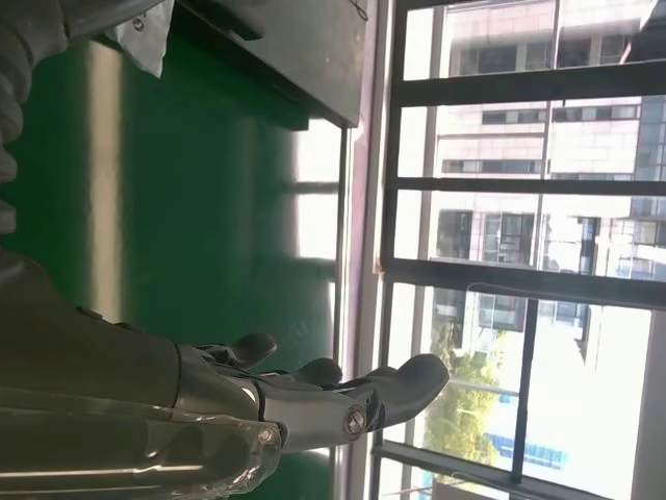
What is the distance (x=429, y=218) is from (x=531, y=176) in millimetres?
676

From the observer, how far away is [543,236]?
9.027 feet

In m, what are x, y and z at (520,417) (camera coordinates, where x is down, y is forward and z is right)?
(1.056, 2.829, 1.184)

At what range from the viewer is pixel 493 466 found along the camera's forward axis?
2.93 m

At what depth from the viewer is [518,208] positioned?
9.271 feet

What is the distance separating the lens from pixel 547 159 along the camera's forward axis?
9.065ft

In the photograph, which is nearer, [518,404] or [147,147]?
[147,147]

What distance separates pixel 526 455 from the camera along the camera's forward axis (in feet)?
9.26

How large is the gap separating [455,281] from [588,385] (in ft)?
3.19

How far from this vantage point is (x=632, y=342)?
2539 millimetres

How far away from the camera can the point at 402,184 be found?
10.265 feet

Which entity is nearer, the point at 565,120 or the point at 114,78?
the point at 114,78

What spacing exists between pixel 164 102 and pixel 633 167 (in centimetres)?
284.6

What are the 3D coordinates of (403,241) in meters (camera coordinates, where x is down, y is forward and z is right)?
(-0.060, 3.123, 0.484)

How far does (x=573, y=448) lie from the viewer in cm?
269.3

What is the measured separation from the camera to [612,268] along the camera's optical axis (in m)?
2.57

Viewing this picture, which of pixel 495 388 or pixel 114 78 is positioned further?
pixel 495 388

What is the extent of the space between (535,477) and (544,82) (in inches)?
96.16

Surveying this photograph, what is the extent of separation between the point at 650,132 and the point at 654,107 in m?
0.14

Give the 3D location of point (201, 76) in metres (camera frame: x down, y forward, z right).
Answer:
(-0.193, 0.497, -0.147)

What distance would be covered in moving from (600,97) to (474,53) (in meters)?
0.84
